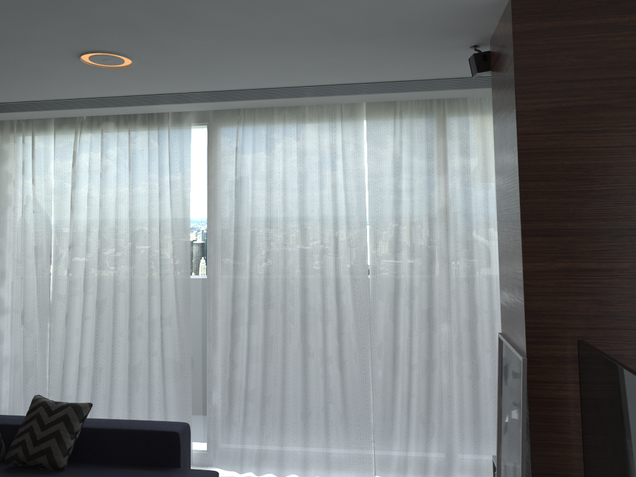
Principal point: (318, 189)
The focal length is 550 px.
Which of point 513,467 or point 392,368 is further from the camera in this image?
point 392,368

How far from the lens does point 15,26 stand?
2.31 meters

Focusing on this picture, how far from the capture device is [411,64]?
115 inches

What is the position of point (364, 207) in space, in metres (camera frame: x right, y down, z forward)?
(0.32, 0.13, 3.78)

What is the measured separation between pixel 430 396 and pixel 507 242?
1742 millimetres

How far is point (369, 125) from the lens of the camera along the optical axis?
3826 mm

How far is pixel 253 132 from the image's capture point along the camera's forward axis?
3936mm

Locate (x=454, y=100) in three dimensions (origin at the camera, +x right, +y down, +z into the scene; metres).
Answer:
(0.94, -0.61, 3.77)

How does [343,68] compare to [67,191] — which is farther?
[67,191]

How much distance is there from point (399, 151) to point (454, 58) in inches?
39.1

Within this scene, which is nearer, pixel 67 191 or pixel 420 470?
pixel 420 470

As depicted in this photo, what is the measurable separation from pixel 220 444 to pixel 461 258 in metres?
2.10

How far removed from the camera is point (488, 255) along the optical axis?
11.9 feet

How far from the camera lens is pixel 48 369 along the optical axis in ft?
13.4

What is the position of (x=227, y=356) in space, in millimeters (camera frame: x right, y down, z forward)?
(-643, 1182, 3878)

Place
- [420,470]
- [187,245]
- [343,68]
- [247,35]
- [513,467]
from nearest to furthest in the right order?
[513,467]
[247,35]
[343,68]
[420,470]
[187,245]

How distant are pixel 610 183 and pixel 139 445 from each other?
293cm

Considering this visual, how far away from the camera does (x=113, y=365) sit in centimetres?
401

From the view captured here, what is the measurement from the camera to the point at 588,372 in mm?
1769

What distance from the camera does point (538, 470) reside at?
194 cm

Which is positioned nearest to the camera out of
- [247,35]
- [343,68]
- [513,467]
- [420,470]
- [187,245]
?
[513,467]

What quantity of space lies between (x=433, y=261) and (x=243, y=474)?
77.9 inches

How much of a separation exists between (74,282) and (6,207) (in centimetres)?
83
